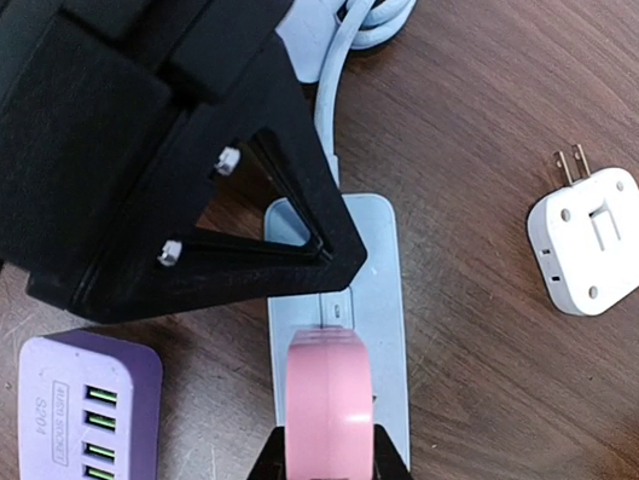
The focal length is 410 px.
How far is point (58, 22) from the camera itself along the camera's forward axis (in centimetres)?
3.3

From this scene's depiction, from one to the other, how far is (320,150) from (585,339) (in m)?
0.159

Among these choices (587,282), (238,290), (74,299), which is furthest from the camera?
(587,282)

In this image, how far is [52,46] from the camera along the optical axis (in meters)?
0.034

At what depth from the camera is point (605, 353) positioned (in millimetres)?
161

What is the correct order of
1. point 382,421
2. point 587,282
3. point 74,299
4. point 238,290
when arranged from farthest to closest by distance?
point 587,282
point 382,421
point 238,290
point 74,299

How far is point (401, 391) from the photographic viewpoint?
0.129 m

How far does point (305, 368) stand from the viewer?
80 millimetres

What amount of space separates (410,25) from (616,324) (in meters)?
0.179

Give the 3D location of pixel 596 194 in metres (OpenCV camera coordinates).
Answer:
(0.124, -0.020, 0.155)

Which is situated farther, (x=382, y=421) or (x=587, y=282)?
(x=587, y=282)

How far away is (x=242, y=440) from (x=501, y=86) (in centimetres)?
19.6

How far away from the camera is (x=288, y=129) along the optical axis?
0.081m

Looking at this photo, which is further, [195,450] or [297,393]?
[195,450]

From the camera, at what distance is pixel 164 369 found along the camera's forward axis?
0.493ft

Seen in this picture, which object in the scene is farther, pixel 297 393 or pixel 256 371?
pixel 256 371

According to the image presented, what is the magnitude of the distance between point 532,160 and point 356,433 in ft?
0.502

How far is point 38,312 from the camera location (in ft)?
0.490

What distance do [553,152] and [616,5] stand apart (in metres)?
0.145

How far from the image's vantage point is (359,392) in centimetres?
7.7

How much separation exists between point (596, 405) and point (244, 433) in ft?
0.540

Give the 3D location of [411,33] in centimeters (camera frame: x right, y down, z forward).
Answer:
(4.4, -9.9, 17.6)

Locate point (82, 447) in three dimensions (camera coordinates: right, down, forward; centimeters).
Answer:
(-8.4, 7.4, 11.6)
